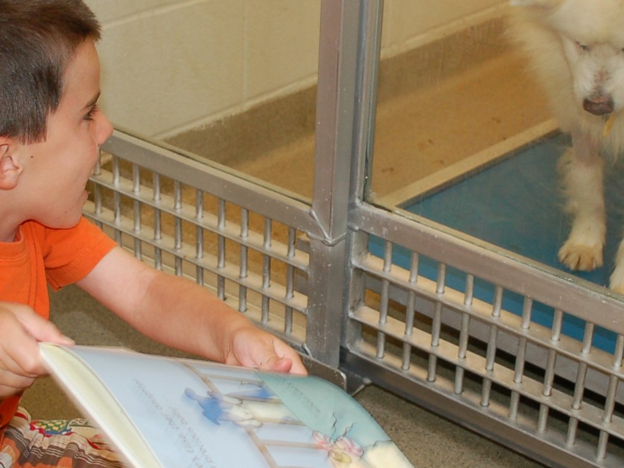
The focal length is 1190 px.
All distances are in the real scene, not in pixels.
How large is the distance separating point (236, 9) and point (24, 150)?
2.40 ft

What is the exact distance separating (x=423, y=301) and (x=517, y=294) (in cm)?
14

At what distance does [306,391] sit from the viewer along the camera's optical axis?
105 cm

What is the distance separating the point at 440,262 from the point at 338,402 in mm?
529

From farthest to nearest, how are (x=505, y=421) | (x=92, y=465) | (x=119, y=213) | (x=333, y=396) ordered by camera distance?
1. (x=119, y=213)
2. (x=505, y=421)
3. (x=92, y=465)
4. (x=333, y=396)

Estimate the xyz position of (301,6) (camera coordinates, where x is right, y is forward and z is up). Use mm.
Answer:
(-14, 1625, 307)

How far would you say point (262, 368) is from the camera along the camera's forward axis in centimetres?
110

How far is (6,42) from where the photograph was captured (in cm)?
105

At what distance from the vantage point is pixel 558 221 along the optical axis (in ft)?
4.98

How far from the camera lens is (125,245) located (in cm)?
193

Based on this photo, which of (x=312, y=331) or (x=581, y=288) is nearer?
(x=581, y=288)

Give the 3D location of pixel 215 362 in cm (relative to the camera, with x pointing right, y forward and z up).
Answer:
(-9, 115, -12)

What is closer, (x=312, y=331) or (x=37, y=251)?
(x=37, y=251)

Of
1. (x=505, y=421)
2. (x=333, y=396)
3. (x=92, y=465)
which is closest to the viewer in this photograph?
(x=333, y=396)

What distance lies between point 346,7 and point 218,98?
13.4 inches

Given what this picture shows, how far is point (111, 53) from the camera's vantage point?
72.6 inches

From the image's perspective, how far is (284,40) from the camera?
1670mm

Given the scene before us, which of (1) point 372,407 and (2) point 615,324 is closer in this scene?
(2) point 615,324

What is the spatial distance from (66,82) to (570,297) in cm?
68

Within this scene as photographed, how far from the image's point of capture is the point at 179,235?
71.3 inches

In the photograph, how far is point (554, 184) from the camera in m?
1.52

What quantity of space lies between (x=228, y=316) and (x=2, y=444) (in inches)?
11.5

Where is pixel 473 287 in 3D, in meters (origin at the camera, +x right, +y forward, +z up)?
(0.21, 1.56, -0.07)
